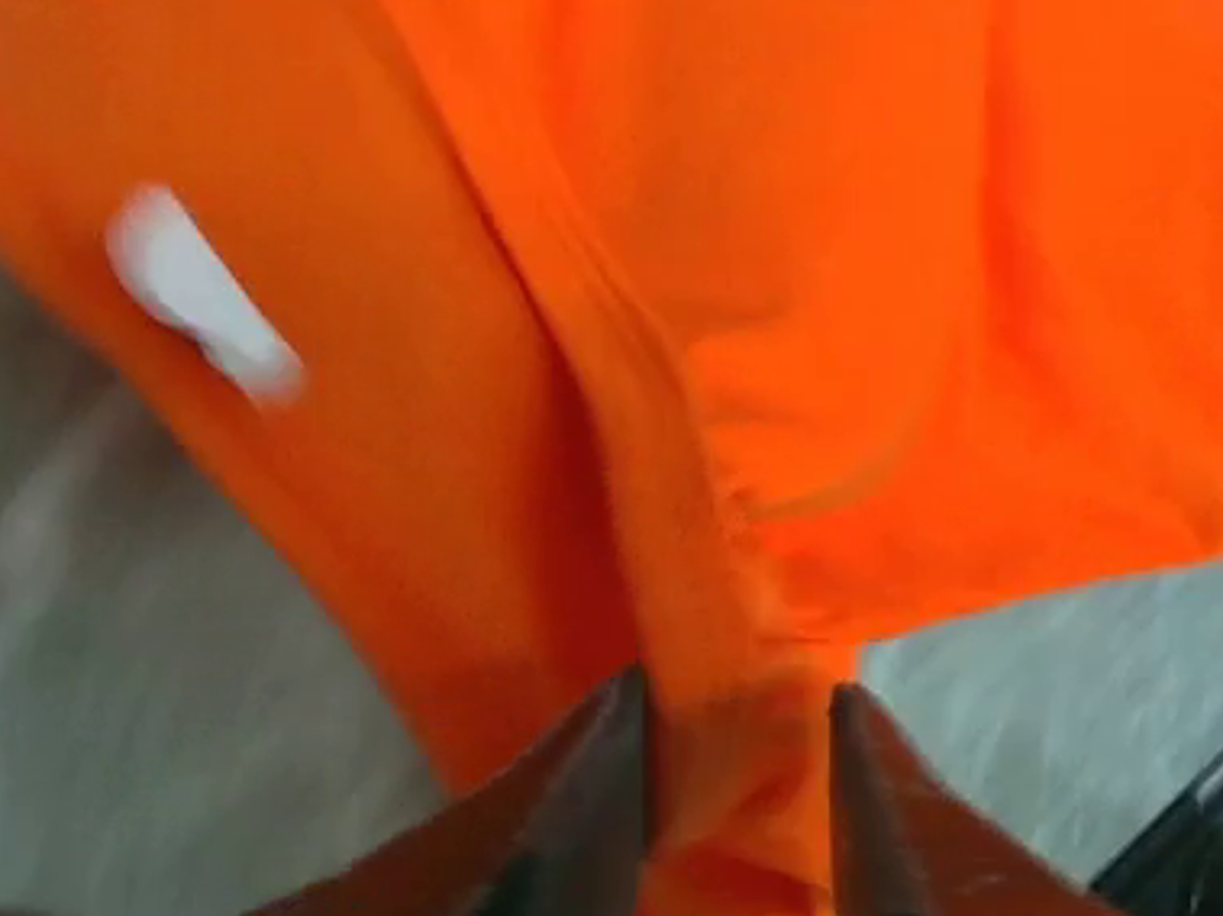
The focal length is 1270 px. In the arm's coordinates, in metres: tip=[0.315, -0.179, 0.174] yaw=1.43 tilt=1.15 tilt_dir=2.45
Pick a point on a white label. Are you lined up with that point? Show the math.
White label: at (169, 266)
Where the gripper would land if lowered vertically: (184, 647)
Error right in the picture ≈ -0.025 m
Error up in the picture ≈ 0.062 m
Picture right, in the arm's axes = (cos(yaw), sin(yaw)) = (cos(1.43), sin(1.43)) = (0.140, 0.990)
Picture up, in the arm's axes = (-sin(yaw), cos(yaw)) = (-0.990, 0.140)
Move = error right × picture right + error up × picture up = -0.025 × (0.140, 0.990) + 0.062 × (-0.990, 0.140) = (-0.065, -0.016) m
New position = tip + move = (0.315, -0.179) + (-0.065, -0.016) = (0.250, -0.195) m
Length of the move = √((-0.065)² + (-0.016)²) = 0.067 m
Lined up (within 0.02 m)? 0.067 ≥ 0.02, so no
